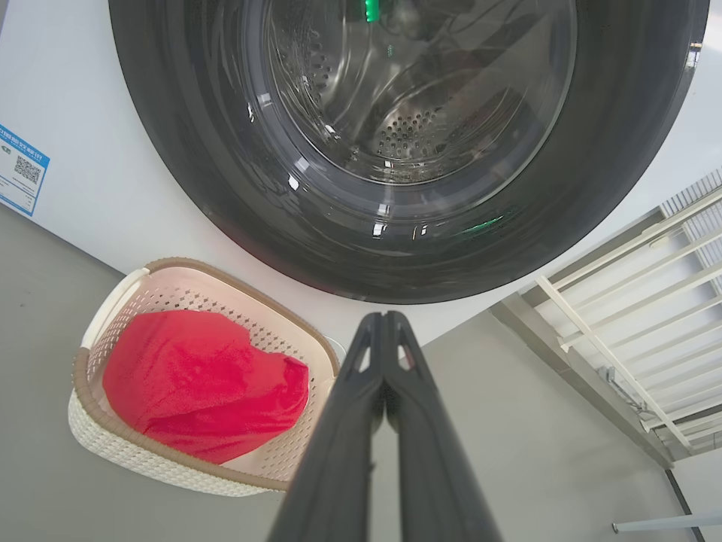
Prompt: Can you estimate how far point 332,208 is from point 614,120? Use cm. Tell me briefly.
Response: Around 29.8 centimeters, point to point.

Prompt: Can you estimate how far point 234,256 is from point 658,273? Use cm. Tell me briefly.
Response: Around 168.8 centimeters, point to point.

Prompt: Can you estimate how far point 720,37 is from point 507,214? Use cm. Tell me briefly.
Response: Around 22.6 centimeters, point to point.

Prompt: Work out how much farther point 507,214 lies from the camera than point 614,120 does. Use cm. Tell me briefly.
Response: I'd say 8.9 centimeters.

Prompt: point 332,208 or point 658,273 nearer to camera
Tell me briefly.
Response: It's point 332,208.

Prompt: Which of point 720,37 or point 234,256 is the shorter distance from the camera? Tell me briefly.
Response: It's point 720,37.

Prompt: Checking: how far is point 290,435 from my camera right now? Use cm. Tell me briefly.
Response: Approximately 51.3 centimeters.

